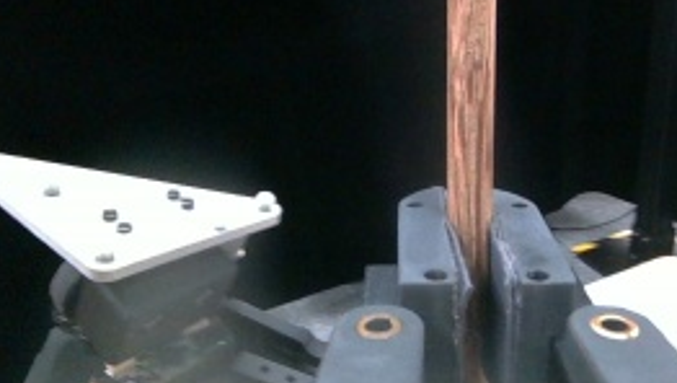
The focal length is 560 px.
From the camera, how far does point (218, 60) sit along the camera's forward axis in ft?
3.832

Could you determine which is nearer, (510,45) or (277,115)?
(277,115)

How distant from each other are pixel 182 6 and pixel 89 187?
39.28 inches

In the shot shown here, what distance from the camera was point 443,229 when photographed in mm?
94

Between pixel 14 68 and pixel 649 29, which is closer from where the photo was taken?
pixel 14 68

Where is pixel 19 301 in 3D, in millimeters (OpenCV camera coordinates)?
(-650, 227, 1241)

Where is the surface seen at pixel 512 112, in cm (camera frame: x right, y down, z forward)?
(48.5, -21.9, 151.5)

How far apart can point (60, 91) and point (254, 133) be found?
36.4 cm

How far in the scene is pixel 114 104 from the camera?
44.85 inches

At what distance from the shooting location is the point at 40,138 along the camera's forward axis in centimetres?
112.3

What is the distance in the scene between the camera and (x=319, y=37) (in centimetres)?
121.7

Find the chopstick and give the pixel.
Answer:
(468,86)

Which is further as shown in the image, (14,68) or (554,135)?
(554,135)

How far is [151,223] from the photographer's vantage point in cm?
18.9

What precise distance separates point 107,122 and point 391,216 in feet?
2.282

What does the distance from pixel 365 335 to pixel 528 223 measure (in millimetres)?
38

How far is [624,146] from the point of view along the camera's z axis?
5.049 feet

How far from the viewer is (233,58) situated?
1.175 metres
